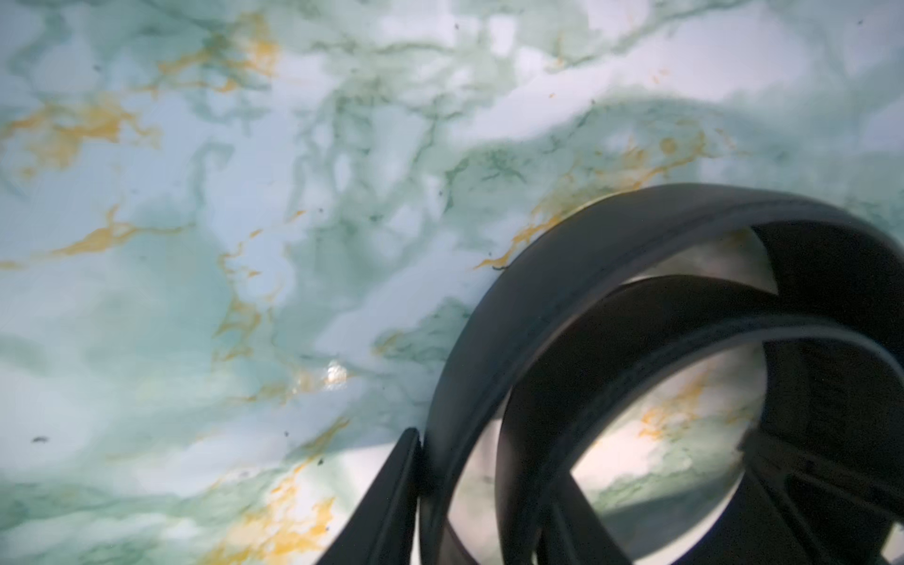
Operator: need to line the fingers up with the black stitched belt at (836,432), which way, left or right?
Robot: right
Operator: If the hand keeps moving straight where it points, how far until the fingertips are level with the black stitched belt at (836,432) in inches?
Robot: ~0.3 inches
